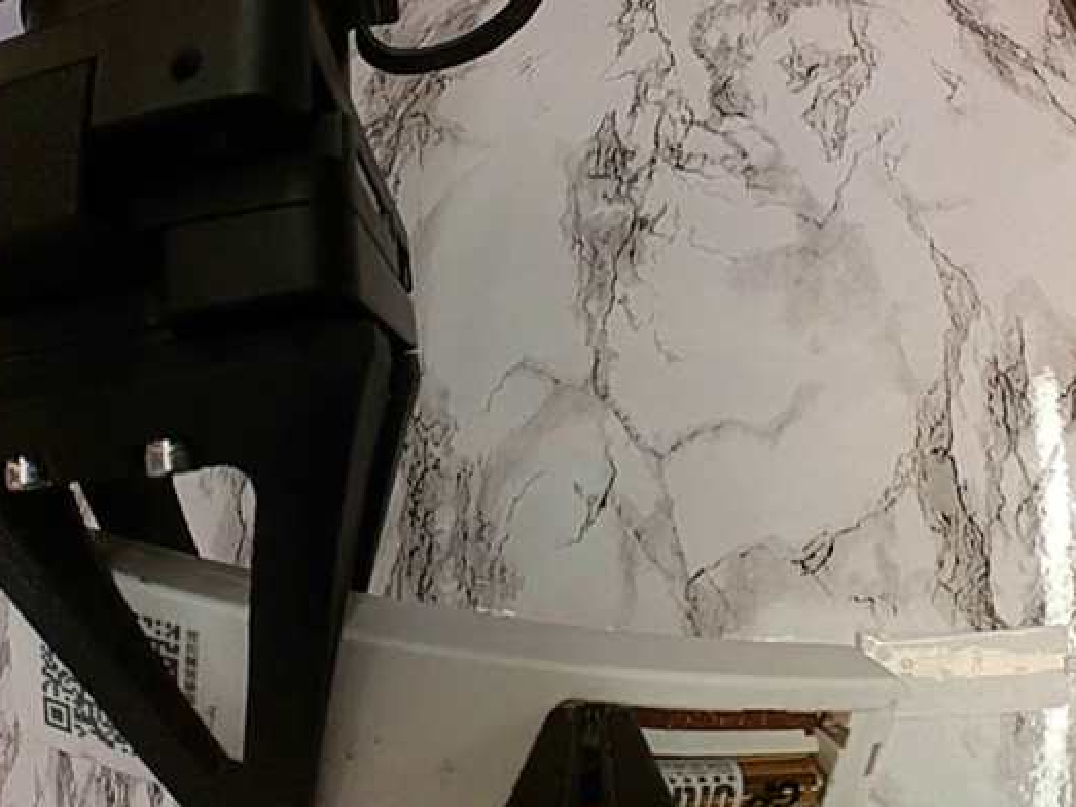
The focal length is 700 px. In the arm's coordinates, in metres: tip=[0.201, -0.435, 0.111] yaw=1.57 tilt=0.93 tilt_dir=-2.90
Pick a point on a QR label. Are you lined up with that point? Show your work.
QR label: pixel (70, 711)
Spot straight below the gripper: (591, 737)
Offset right in the picture ≈ -0.073 m
Offset up in the picture ≈ -0.004 m
Picture right, in the arm's axes = (cos(yaw), sin(yaw)) = (cos(1.57), sin(1.57)) = (0.001, 1.000)
Picture up, in the arm's axes = (-sin(yaw), cos(yaw)) = (-1.000, 0.001)
Move = offset right × picture right + offset up × picture up = -0.073 × (0.001, 1.000) + (-0.004) × (-1.000, 0.001) = (0.004, -0.073) m
New position = tip + move = (0.201, -0.435) + (0.004, -0.073) = (0.205, -0.508) m
Length of the move = √(0.004² + (-0.073)²) = 0.073 m
Lined up (within 0.02 m)? 0.073 ≥ 0.02, so no
